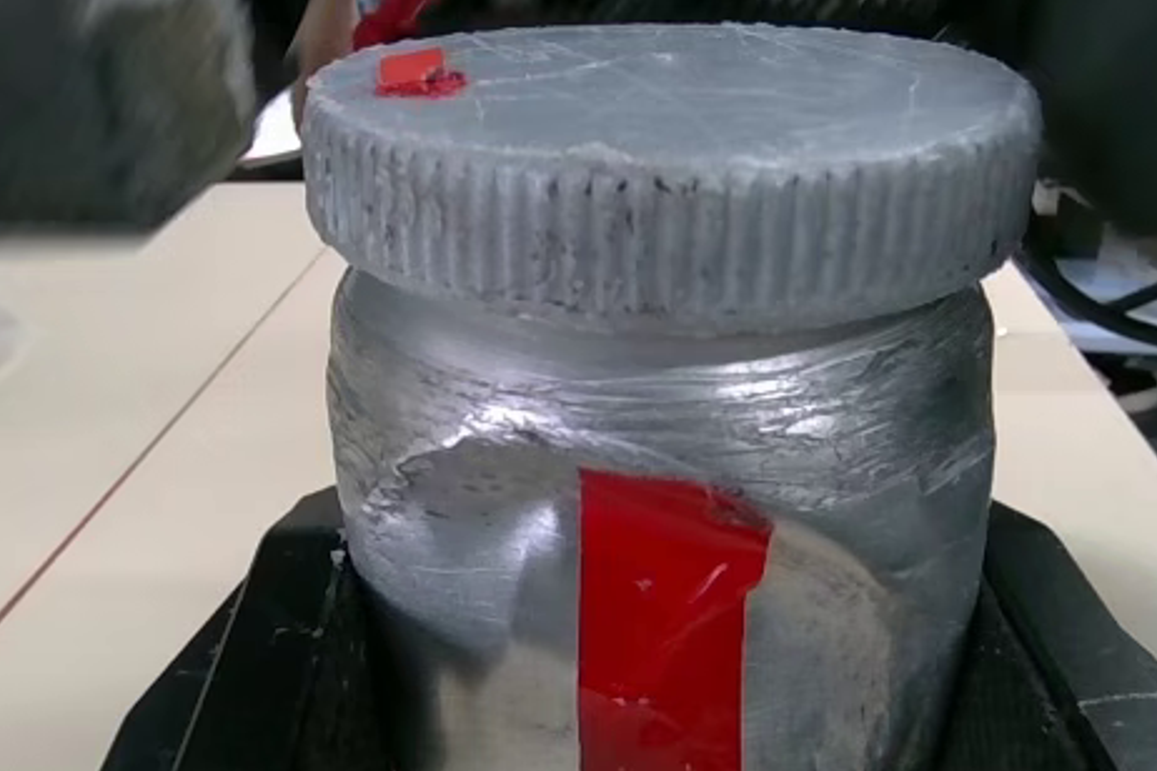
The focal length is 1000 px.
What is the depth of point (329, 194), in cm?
6.1
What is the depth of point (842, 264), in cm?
5.3
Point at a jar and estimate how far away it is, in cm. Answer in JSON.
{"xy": [662, 339], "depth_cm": 5.5}
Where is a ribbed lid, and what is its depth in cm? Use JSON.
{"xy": [627, 176], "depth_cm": 5.1}
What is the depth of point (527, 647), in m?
0.065
